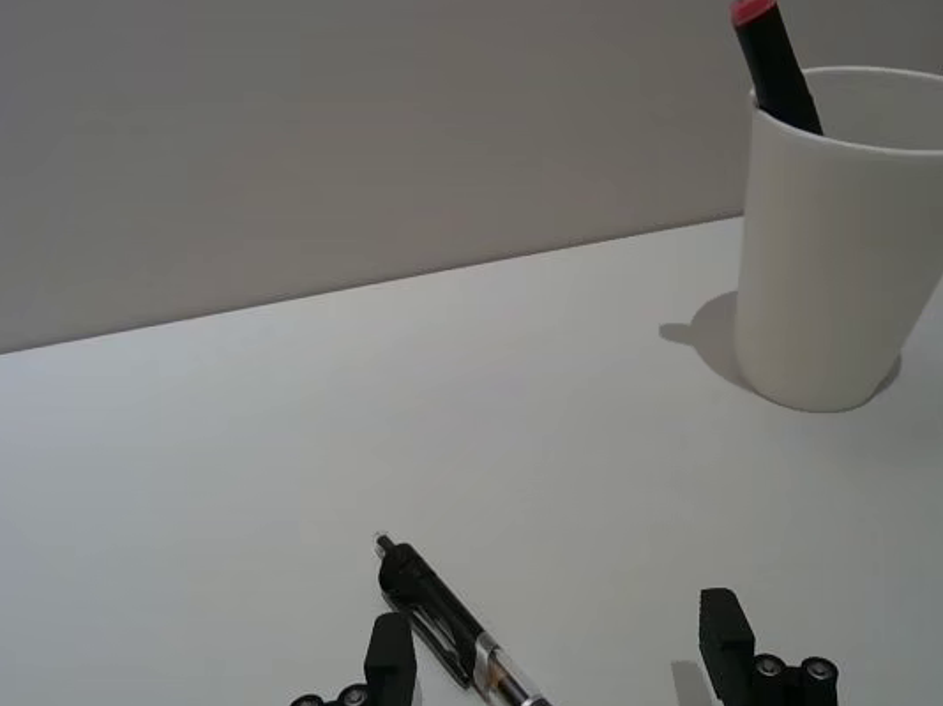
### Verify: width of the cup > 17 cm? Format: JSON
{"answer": false}

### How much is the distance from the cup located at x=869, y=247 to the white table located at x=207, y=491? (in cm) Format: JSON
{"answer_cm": 24.9}

